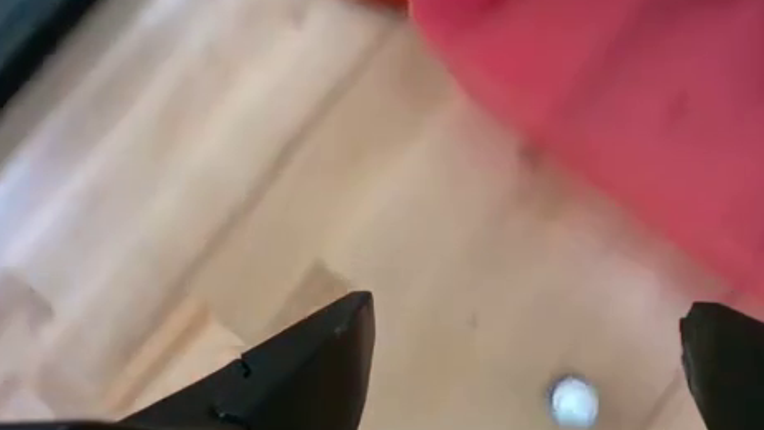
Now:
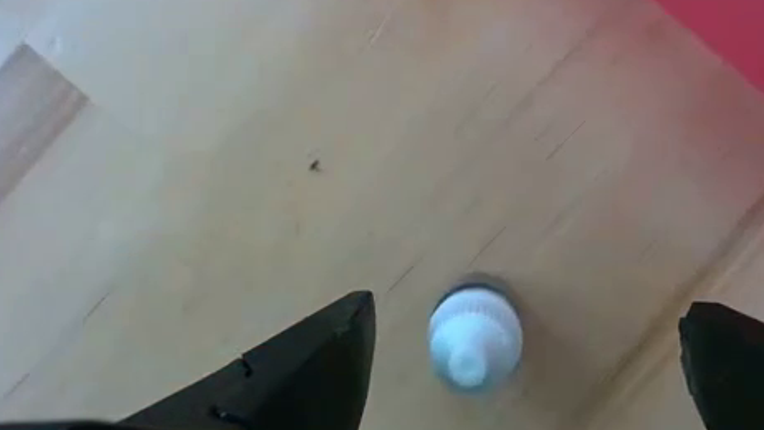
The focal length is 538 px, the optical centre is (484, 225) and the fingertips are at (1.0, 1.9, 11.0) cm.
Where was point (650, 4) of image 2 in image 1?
[638, 223]
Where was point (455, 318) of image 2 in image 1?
[566, 393]
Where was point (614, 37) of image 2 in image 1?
[621, 245]
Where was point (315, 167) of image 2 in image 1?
[473, 322]
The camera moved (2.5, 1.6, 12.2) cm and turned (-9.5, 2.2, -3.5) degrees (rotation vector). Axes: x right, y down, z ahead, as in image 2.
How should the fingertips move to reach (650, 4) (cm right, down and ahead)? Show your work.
In image 1: (638, 223)
Lens distortion: small
With the camera's turn undone = (638, 223) rotated by (9.5, -2.2, 3.5) degrees = (620, 142)
Disparity in y = 142 - 4 = 138 px
Pixels from centre = 142 - 225 = -83 px
Depth = (focal length · move down - pixels from centre · move ahead) / disparity = (538 · 1.6 - (-83) · 12.2) / 138 = (860.8 - (-1012.6)) / 138 = 1873.4 / 138 = 13.6 cm
Right of the camera ≈ 4.3 cm
Down from the camera ≈ -5.7 cm
Offset = (right, down, depth) - fingertips = (4.3, -5.7, 13.6) - (1.0, 1.9, 11.0) = (3.3, -7.6, 2.6) cm
If I closed now, would that point be between the fingertips? no
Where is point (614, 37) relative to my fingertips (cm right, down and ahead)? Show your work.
In image 1: (621, 245)
Lens distortion: small
With the camera's turn undone = (621, 245) rotated by (9.5, -2.2, 3.5) degrees = (601, 163)
Disparity in y = 163 - 37 = 126 px
Pixels from centre = 163 - 225 = -62 px
Depth = (focal length · move down - pixels from centre · move ahead) / disparity = (538 · 1.6 - (-62) · 12.2) / 126 = (860.8 - (-756.4)) / 126 = 1617.2 / 126 = 12.8 cm
Right of the camera = (x - centre x) · depth / focal length = (614 - 484) · 12.8 / 538 = 3.1 cm
Down from the camera = (y - centre y) · depth / focal length = (37 - 225) · 12.8 / 538 = -4.5 cm
Offset = (right, down, depth) - fingertips = (3.1, -4.5, 12.8) - (1.0, 1.9, 11.0) = (2.1, -6.4, 1.8) cm
If I closed now, would that point be between the fingertips? no
